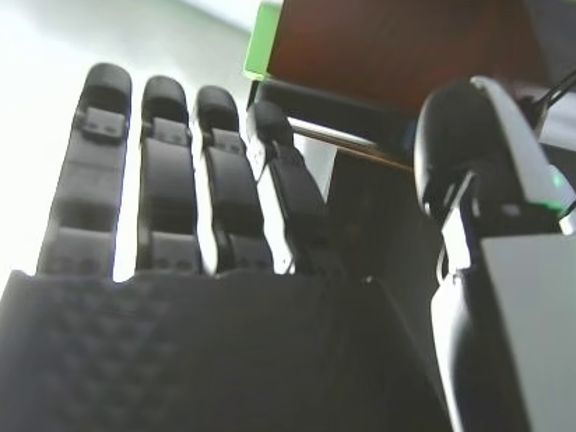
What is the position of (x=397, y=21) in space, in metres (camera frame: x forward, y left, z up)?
(0.223, -0.056, 0.099)

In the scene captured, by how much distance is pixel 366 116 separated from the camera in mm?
226

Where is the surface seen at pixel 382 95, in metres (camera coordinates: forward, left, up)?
(0.223, -0.048, 0.061)

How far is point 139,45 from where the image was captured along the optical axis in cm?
43.5

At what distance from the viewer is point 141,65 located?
44.6 centimetres

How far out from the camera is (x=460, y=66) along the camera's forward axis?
20.7cm

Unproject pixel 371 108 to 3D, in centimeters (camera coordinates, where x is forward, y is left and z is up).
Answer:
(22.5, -4.2, 5.5)

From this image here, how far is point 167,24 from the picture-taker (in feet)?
1.451

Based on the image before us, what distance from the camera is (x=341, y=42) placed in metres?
0.237

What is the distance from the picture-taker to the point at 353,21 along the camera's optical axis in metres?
0.235

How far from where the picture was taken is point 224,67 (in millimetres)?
503

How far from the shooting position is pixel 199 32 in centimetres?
46.7
